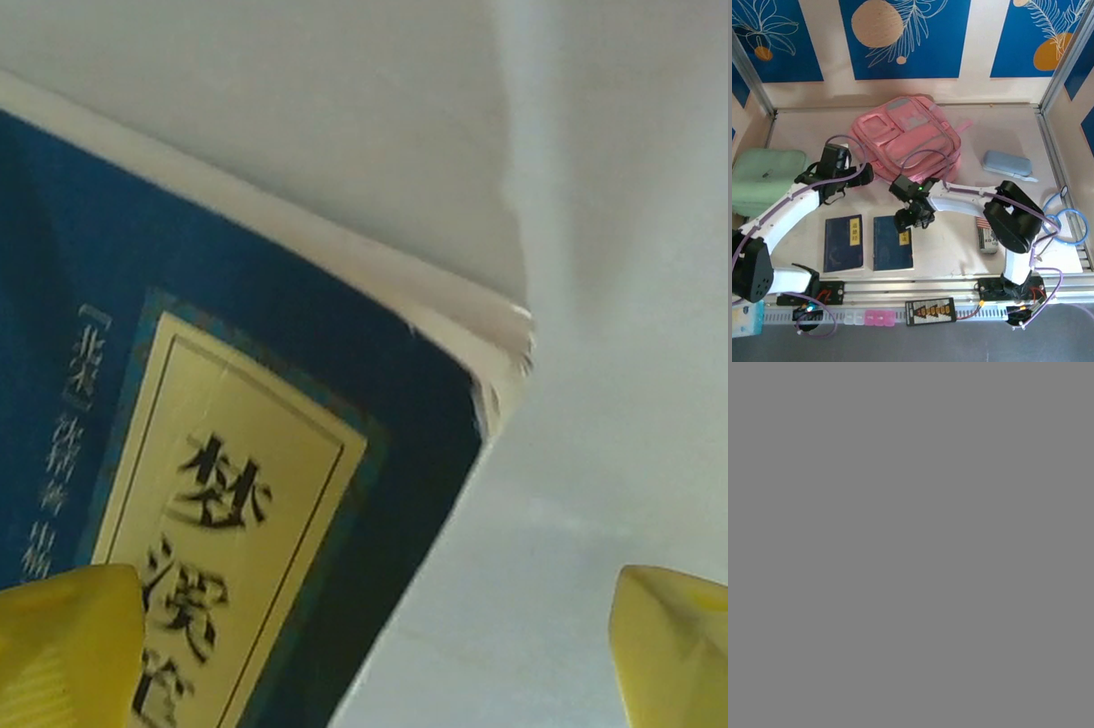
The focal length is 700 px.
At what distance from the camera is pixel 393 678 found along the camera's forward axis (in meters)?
0.118

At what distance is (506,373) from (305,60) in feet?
0.159

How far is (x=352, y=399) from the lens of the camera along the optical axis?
89 millimetres

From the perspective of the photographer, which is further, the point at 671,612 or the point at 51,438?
the point at 51,438

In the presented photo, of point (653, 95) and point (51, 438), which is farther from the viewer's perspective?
point (51, 438)

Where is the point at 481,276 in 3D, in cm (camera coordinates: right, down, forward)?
(1.6, -1.2, 9.3)

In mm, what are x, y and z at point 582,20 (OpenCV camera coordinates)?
(25, -40, 80)

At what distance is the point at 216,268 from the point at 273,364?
0.014 m

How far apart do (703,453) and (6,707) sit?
87 millimetres

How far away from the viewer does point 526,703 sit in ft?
0.379

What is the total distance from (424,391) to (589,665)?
2.27 inches

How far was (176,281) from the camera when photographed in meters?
0.091

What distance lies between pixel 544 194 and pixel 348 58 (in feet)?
0.097

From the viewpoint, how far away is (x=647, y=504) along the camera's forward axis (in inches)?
3.92

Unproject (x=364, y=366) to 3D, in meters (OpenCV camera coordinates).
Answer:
(0.000, 0.000, 0.087)

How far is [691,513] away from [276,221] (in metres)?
0.071

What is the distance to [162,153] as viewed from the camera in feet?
0.308

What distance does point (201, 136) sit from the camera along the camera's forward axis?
92mm

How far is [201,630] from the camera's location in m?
0.102

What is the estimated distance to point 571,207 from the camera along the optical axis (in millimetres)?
87
